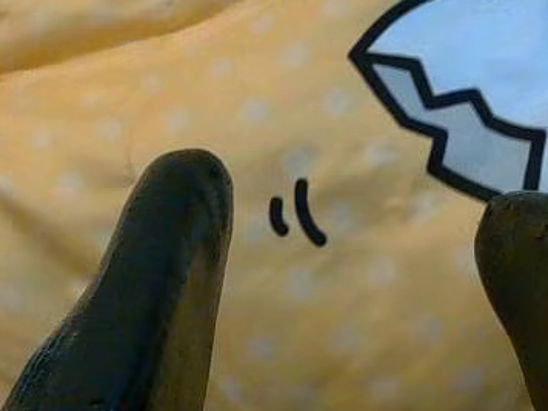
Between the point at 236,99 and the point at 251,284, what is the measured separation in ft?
0.219

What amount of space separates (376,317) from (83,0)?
196mm

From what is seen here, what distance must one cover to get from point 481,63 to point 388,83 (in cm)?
3.5

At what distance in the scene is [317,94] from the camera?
22.1 cm

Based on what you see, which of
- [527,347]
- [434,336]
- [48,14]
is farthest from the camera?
[48,14]

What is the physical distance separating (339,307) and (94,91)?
129 mm

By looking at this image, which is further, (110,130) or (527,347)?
(110,130)

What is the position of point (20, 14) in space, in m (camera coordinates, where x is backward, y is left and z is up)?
(-0.303, 0.122, 0.092)

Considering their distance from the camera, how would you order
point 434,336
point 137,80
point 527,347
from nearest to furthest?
point 527,347
point 434,336
point 137,80

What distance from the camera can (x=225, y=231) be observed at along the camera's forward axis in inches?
3.98

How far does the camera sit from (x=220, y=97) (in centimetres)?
22.7

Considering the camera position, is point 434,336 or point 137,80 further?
point 137,80

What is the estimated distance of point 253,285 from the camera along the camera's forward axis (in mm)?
229

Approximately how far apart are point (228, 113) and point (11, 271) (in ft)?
0.353

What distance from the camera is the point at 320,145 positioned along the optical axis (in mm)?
214

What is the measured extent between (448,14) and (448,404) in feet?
0.470

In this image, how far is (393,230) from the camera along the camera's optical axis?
0.683ft

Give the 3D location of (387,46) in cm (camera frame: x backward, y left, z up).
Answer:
(-23.3, -4.3, 6.0)

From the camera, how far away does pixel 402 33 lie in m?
0.235

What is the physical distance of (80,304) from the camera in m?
0.070

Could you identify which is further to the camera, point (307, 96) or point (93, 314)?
point (307, 96)

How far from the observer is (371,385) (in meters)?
0.226

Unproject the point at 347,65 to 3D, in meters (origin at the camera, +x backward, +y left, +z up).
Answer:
(-0.228, -0.027, 0.052)
